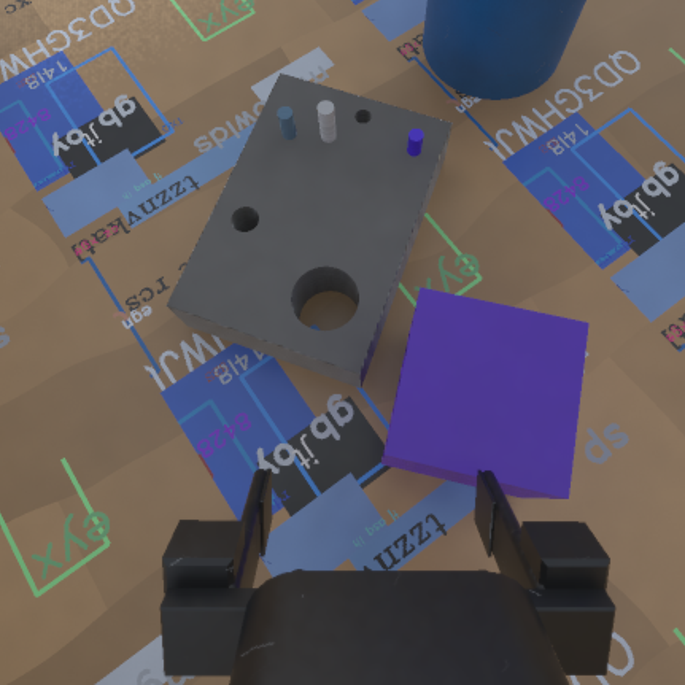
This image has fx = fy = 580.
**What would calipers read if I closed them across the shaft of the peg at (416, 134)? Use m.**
0.006 meters

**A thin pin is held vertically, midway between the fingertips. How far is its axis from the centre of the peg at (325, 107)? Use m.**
0.148 meters

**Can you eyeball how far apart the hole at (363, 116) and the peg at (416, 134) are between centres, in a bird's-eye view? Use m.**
0.028 meters

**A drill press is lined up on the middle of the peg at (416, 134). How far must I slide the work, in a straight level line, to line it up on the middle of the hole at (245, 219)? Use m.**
0.077 meters

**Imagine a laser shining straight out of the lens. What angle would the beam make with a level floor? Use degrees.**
75°

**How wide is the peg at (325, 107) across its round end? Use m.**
0.007 meters

